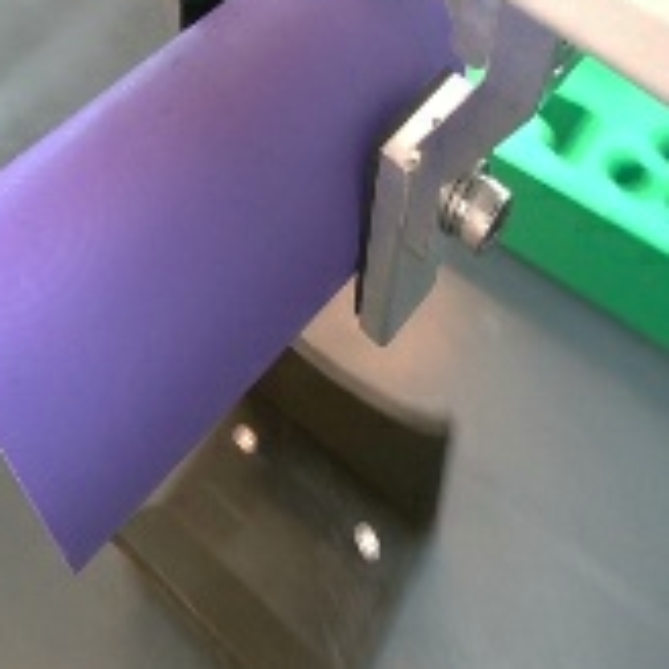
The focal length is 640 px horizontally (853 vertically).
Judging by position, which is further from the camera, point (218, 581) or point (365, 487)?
point (365, 487)

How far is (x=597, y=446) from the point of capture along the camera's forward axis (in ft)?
1.117

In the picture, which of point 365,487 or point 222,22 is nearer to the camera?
point 222,22

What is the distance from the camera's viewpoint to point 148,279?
0.097 meters

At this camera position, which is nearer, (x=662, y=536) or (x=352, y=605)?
(x=352, y=605)

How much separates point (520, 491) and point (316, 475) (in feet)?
0.335

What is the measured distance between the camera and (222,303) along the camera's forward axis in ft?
0.344

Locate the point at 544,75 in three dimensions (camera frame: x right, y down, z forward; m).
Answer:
(0.030, -0.028, 0.095)

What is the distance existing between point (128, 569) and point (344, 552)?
0.109 m

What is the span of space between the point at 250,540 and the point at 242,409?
0.189 ft

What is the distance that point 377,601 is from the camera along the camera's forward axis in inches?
11.72

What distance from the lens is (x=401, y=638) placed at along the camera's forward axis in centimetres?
29.7

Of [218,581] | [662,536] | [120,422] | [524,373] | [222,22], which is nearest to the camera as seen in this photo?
[120,422]

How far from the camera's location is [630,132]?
374mm

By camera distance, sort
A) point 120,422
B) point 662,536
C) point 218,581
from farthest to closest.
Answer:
point 662,536, point 218,581, point 120,422

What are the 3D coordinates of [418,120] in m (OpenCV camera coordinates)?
(0.014, -0.027, 0.107)

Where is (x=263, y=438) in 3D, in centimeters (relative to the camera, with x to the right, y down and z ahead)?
(-3.9, 4.2, 33.8)

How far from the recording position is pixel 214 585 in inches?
11.36

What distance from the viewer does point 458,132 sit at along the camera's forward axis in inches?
4.23

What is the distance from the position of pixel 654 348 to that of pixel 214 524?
249 millimetres

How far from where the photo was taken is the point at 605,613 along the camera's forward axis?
301mm

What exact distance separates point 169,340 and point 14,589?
269mm

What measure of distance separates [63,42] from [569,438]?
1.239ft
